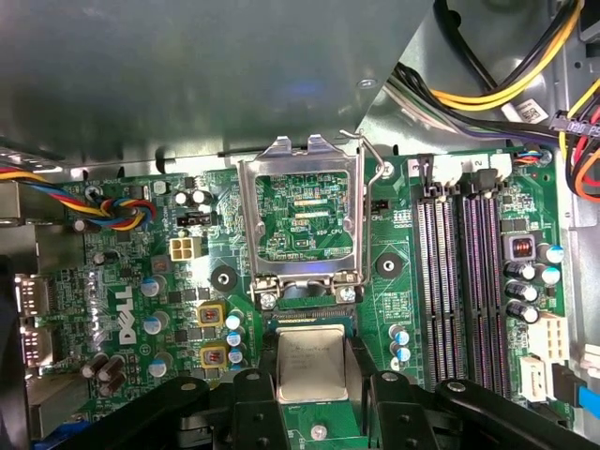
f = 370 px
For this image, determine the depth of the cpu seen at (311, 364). I'd estimate 0.164 m.
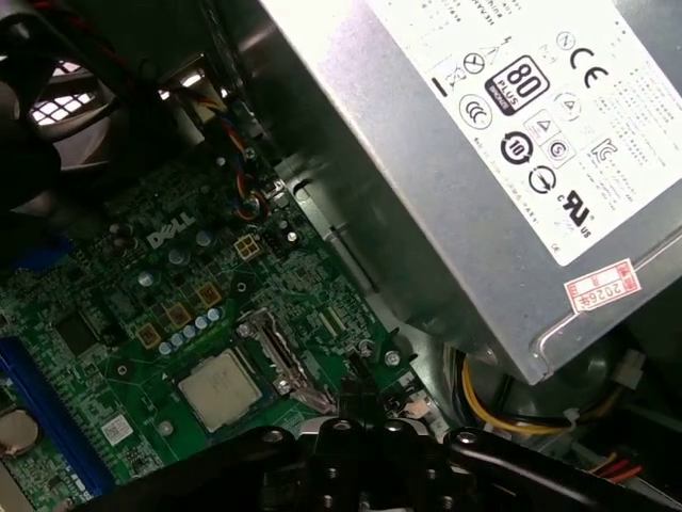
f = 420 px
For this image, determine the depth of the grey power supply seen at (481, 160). I'd estimate 0.086 m.
